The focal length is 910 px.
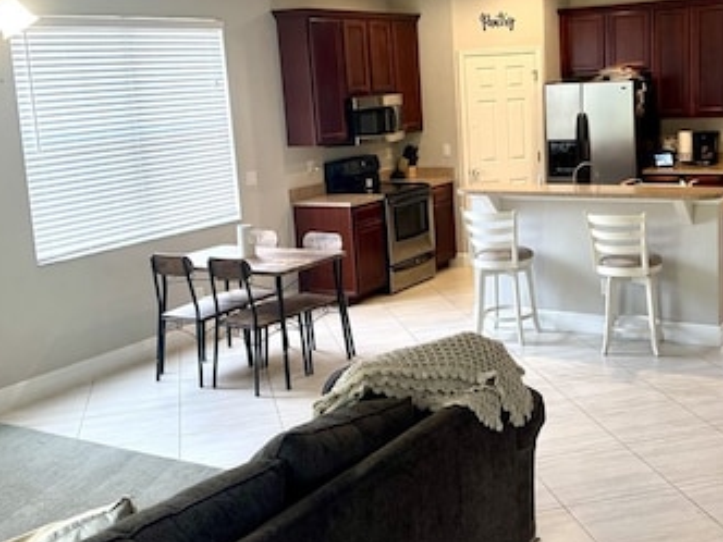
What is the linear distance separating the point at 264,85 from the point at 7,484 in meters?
3.89

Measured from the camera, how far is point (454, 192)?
345 inches

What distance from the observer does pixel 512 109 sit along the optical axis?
8.66 metres

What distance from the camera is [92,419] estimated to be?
18.1ft

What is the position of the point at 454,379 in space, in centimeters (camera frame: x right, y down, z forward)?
(32, 37, 309)

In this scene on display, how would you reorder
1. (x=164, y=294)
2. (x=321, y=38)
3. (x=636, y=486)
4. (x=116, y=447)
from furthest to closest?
(x=321, y=38) > (x=164, y=294) > (x=116, y=447) > (x=636, y=486)

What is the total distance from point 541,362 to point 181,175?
118 inches

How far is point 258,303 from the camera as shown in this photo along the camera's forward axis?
19.9 ft

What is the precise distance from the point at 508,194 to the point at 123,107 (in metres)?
2.72

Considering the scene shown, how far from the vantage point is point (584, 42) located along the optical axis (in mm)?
8676

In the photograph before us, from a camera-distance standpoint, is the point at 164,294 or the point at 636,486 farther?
the point at 164,294

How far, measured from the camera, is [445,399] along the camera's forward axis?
3.01 metres

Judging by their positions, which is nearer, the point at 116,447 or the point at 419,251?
the point at 116,447

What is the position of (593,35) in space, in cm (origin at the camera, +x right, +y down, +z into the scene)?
(227, -231, 862)

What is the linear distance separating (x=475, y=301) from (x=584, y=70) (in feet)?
10.5

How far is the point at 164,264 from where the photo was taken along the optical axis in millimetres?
5789

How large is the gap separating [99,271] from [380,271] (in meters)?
2.42

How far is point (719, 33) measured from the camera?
7.94m

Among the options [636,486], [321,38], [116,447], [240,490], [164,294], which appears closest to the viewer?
[240,490]

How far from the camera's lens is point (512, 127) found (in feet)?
28.5

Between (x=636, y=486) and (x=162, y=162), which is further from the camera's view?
(x=162, y=162)

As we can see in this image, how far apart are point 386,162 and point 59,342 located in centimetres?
383

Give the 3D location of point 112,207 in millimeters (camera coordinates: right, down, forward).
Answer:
(-1663, -435, 6382)
